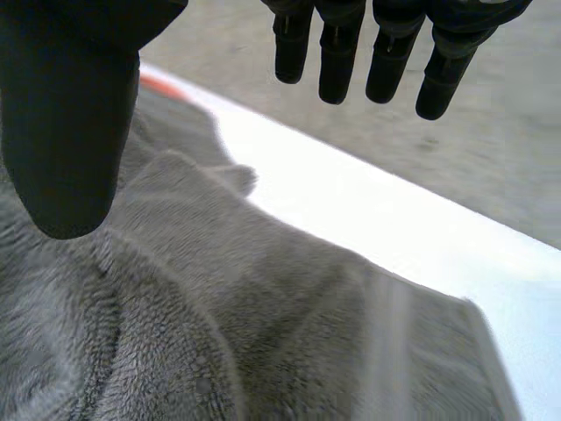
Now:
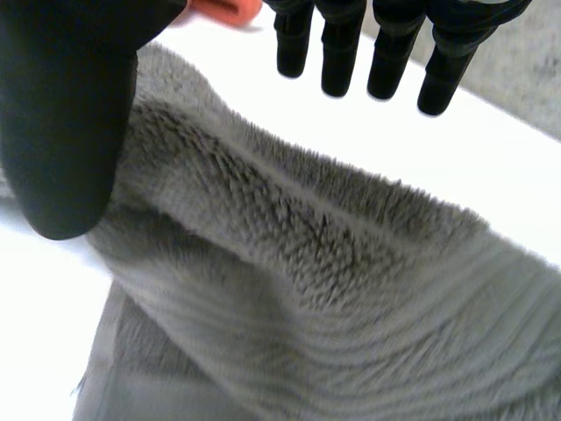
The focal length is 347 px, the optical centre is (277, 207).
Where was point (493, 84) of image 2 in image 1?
[391, 158]
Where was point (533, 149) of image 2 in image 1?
[430, 208]
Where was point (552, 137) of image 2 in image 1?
[441, 195]
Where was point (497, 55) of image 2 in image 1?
[389, 136]
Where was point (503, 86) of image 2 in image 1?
[398, 159]
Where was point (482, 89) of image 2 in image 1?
[383, 162]
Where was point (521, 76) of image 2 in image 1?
[409, 151]
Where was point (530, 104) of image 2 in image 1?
[421, 172]
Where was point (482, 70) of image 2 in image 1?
[380, 148]
